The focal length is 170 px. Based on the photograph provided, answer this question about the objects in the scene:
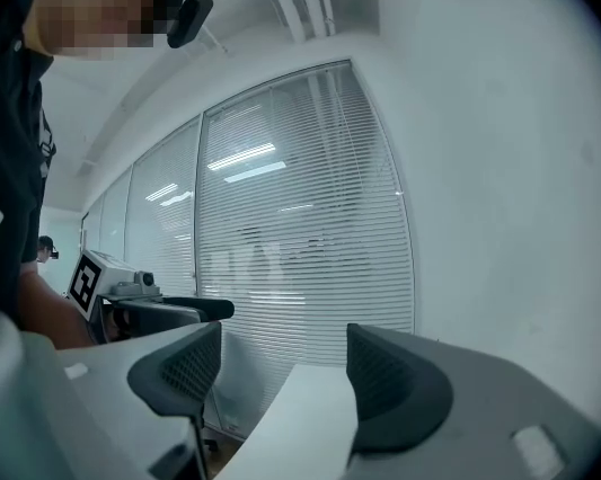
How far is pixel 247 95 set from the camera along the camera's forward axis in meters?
0.922

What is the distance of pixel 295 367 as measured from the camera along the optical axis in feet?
2.208

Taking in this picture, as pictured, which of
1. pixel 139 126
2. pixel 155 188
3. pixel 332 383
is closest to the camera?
pixel 332 383

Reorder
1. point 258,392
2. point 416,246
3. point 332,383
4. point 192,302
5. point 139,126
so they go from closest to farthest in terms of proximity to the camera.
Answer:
point 192,302
point 332,383
point 416,246
point 258,392
point 139,126

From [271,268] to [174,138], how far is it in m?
1.410

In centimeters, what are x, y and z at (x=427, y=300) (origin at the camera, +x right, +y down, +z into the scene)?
(54.7, 25.3, 63.0)

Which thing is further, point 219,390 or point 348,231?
point 219,390

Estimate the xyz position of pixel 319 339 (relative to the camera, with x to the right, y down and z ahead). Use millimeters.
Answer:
(94, 450, 711)

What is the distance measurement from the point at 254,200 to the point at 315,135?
462 millimetres

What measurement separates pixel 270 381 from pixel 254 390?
0.485 feet

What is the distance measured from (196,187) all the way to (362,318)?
3.882 ft

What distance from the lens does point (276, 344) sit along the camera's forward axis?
75.7cm

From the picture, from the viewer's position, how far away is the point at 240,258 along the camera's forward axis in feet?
2.759

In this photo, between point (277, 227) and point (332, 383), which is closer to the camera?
point (332, 383)

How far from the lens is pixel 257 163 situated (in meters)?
0.862

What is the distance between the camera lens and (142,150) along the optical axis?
124.2cm

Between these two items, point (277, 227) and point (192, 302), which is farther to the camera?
point (277, 227)

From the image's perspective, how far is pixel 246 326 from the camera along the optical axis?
0.806m

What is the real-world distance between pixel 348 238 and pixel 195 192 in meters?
0.951

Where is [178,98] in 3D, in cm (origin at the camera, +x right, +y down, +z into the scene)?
(-118.9, -145.6, 115.7)

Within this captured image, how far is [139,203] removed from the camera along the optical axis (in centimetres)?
116.0

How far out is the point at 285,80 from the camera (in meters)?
0.868

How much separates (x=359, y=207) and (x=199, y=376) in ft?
2.520
